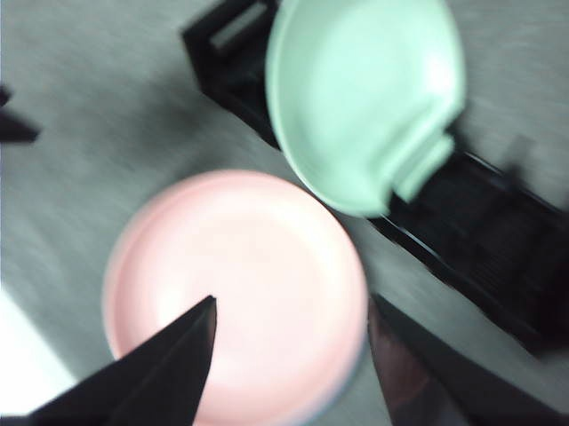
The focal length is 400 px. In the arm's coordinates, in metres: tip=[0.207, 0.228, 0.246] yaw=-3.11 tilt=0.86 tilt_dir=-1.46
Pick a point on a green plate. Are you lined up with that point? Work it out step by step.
Green plate: at (366, 73)
Spot straight below the gripper: (314, 377)
Gap right in the image ≈ 0.049 m
Gap up in the image ≈ 0.233 m
Image right, in the arm's axes = (cos(yaw), sin(yaw)) = (cos(-3.11), sin(-3.11)) = (-1.000, -0.032)
Image up, in the arm's axes = (-sin(yaw), cos(yaw)) = (0.032, -1.000)
Move = gap right × image right + gap up × image up = 0.049 × (-1.000, -0.032) + 0.233 × (0.032, -1.000) = (-0.042, -0.235) m
Target = tip + move = (0.207, 0.228) + (-0.042, -0.235) = (0.165, -0.007) m
Distance to move = √((-0.042)² + (-0.235)²) = 0.239 m
Lined up (within 0.02 m)? 0.239 ≥ 0.02, so no
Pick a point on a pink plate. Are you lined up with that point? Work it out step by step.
Pink plate: at (242, 237)
Spot straight below the gripper: (314, 377)
Gap right in the image ≈ -0.064 m
Gap up in the image ≈ 0.118 m
Image right, in the arm's axes = (cos(yaw), sin(yaw)) = (cos(-3.11), sin(-3.11)) = (-1.000, -0.032)
Image up, in the arm's axes = (-sin(yaw), cos(yaw)) = (0.032, -1.000)
Move = gap right × image right + gap up × image up = -0.064 × (-1.000, -0.032) + 0.118 × (0.032, -1.000) = (0.068, -0.116) m
Target = tip + move = (0.207, 0.228) + (0.068, -0.116) = (0.275, 0.112) m
Distance to move = √(0.068² + (-0.116)²) = 0.134 m
Lined up (within 0.02 m)? 0.134 ≥ 0.02, so no
